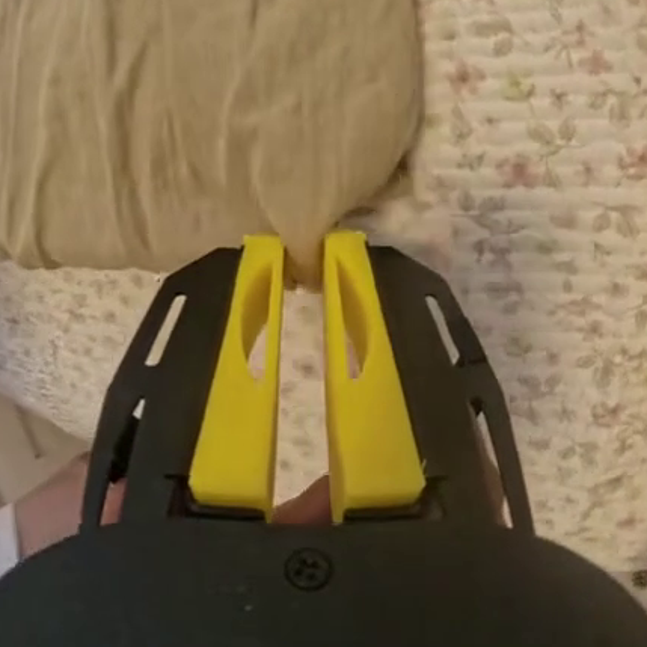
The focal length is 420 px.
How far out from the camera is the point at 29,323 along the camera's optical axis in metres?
0.40

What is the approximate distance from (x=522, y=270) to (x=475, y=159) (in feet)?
0.18

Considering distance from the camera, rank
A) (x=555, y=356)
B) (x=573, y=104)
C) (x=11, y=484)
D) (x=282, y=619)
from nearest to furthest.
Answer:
(x=282, y=619) < (x=573, y=104) < (x=555, y=356) < (x=11, y=484)

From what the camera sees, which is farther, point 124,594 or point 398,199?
point 398,199

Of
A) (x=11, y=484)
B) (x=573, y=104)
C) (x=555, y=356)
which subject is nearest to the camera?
(x=573, y=104)

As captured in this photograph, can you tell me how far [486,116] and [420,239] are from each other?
6.6 cm

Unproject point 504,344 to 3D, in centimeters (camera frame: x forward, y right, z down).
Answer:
(20.2, 9.0, 1.3)

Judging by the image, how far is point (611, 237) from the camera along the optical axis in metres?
0.16

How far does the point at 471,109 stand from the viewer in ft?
0.55

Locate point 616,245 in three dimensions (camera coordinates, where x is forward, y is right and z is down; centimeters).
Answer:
(16.0, 13.0, -2.9)

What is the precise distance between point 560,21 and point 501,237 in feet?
0.33

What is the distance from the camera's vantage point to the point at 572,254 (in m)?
0.17

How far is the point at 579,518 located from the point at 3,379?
656mm

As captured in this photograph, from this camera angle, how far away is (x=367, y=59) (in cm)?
16.6

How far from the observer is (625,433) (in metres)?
0.19

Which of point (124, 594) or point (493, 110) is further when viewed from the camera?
point (493, 110)

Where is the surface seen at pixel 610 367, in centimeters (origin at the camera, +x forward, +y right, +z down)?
(18.0, 13.8, 2.6)

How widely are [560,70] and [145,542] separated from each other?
0.21 m

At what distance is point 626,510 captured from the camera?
20.4cm

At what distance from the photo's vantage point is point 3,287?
0.41 m

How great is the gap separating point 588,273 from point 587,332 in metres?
0.03

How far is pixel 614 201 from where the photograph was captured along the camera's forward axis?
153 millimetres
